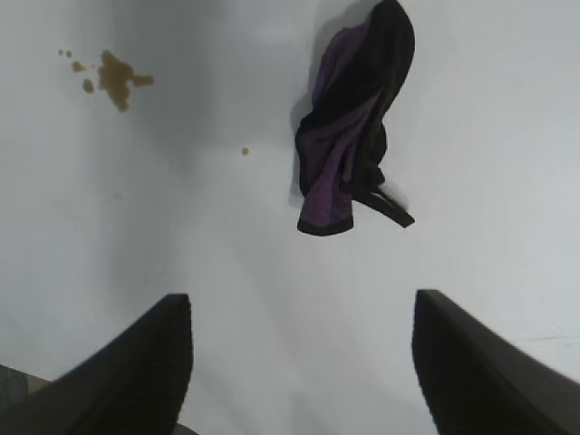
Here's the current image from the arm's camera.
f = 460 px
By what amount is the point at 35,122 deeper than the point at 436,127? Tell me briefly. by 5.0cm
Quick sanity check: the point at 63,111 more than 44cm out from the camera? Reply YES or NO. NO
How far away from the viewer does the point at 367,315 sit? Tell me briefly. Roughly 31.4cm from the viewpoint.
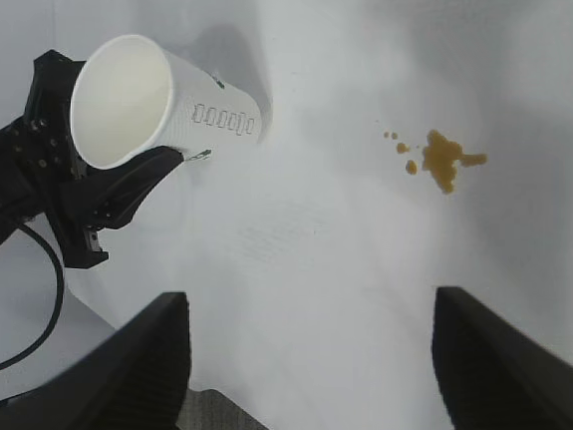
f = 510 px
By what amount is the point at 220,50 deeper than the point at 177,299? Tell me briefly. by 33.5cm
Quick sanity check: the point at 268,105 more than 100cm out from the camera? Reply YES or NO. NO
How far away from the viewer does the point at 101,370 sit? Tell me briefly. Roughly 8.6cm from the viewpoint.
